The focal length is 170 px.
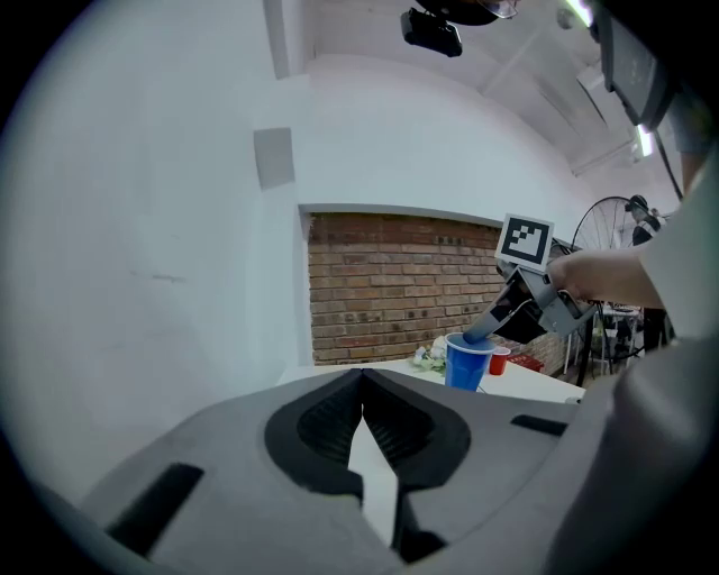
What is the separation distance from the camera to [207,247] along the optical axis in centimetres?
32.1

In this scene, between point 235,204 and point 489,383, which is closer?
point 489,383

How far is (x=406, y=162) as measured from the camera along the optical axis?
0.720 metres

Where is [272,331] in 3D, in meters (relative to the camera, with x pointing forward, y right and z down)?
(0.576, -0.325, 0.166)

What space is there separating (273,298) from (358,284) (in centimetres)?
40.4

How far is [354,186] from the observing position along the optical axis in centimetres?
69.0

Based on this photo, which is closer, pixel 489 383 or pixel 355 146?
pixel 489 383

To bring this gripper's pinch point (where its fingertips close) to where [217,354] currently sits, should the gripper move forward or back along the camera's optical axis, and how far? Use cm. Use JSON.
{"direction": "forward", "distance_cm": 22.3}

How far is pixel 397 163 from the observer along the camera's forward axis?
714mm

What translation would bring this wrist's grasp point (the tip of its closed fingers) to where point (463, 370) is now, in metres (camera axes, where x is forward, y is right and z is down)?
(0.089, 0.134, 0.061)

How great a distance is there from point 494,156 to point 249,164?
1454 millimetres

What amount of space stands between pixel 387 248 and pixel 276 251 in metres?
0.531

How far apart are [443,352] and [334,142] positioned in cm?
102.4

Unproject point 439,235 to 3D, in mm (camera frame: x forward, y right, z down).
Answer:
(914, 463, -303)

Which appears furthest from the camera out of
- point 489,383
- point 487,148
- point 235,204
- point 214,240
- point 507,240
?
point 487,148

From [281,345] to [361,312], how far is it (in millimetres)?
398

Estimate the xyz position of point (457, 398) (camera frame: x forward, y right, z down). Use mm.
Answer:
(64, 45, 52)

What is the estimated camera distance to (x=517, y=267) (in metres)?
0.160

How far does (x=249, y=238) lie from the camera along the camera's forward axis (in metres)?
0.540

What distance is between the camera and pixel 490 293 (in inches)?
37.46

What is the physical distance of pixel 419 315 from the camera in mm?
872

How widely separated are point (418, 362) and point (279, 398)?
0.571m

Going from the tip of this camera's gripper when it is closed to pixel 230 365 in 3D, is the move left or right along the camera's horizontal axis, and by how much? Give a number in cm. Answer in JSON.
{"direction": "left", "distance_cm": 36.8}

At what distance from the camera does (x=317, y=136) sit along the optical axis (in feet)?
2.157

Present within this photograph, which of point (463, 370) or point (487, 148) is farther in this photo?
point (487, 148)

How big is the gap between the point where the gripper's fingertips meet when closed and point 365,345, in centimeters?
75.2

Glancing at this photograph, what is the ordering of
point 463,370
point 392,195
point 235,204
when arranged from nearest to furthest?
point 463,370, point 235,204, point 392,195
